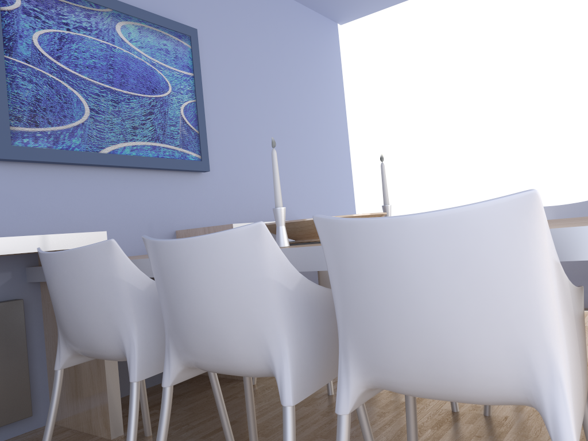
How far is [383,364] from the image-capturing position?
100 cm

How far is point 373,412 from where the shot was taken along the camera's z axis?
208 centimetres

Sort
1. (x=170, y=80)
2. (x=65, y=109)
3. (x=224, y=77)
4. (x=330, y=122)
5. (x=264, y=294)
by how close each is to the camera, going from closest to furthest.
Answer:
(x=264, y=294) < (x=65, y=109) < (x=170, y=80) < (x=224, y=77) < (x=330, y=122)

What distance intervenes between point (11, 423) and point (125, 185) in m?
1.24

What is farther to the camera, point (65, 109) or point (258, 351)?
point (65, 109)

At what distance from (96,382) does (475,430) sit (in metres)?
1.49

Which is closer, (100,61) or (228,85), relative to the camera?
(100,61)

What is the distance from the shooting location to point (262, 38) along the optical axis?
3858 mm

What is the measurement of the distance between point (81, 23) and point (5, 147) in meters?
0.78

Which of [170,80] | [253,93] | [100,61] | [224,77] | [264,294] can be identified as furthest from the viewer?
[253,93]

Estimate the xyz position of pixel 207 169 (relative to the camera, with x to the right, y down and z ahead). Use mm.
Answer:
(-540, -315, 3160)

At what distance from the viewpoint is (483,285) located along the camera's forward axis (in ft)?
2.80

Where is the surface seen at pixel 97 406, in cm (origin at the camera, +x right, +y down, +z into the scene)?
(-81, 77, 210)

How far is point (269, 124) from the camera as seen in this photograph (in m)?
3.82

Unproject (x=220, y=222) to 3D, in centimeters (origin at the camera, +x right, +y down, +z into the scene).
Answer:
(-48, 1, 332)

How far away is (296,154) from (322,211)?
55cm

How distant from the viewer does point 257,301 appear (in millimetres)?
1185

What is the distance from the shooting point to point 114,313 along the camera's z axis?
153 cm

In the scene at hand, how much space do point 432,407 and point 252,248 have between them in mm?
1316

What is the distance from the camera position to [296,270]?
123 centimetres

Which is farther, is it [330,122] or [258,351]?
[330,122]

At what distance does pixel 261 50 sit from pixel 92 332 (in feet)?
9.21

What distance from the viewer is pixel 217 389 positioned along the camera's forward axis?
177cm
